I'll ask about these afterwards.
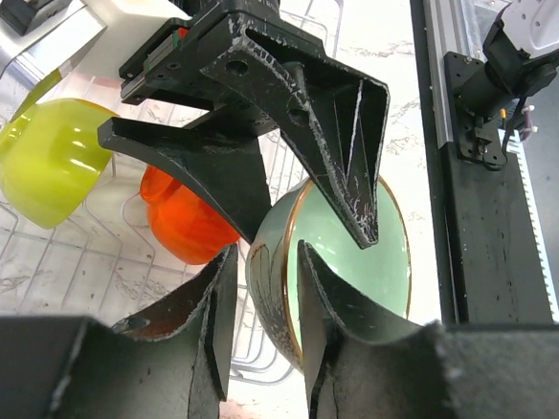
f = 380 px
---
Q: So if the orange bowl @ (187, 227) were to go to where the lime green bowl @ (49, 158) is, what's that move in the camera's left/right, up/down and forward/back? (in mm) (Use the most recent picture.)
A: left by 96 mm, up by 50 mm and back by 14 mm
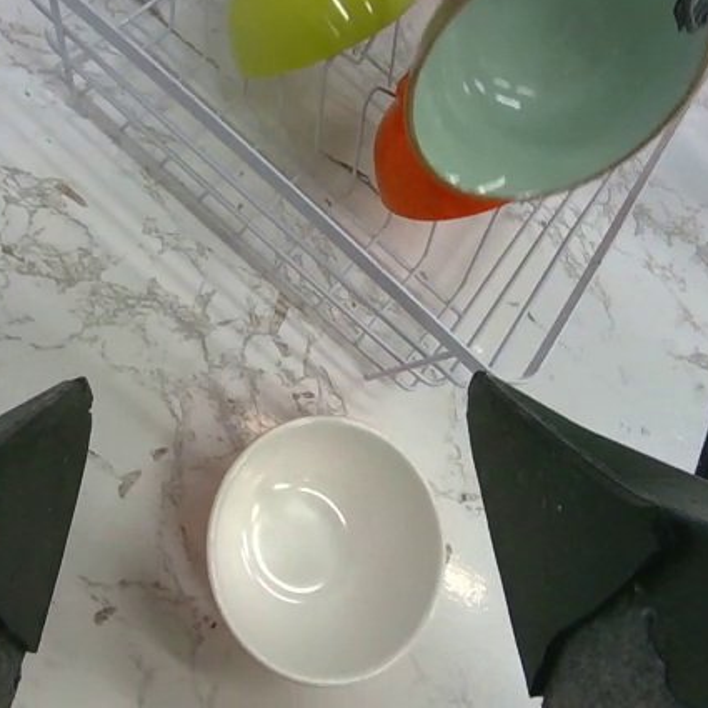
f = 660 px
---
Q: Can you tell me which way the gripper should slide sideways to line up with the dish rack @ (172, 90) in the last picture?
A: left
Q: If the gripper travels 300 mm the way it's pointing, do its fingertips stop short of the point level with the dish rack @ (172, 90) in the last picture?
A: no
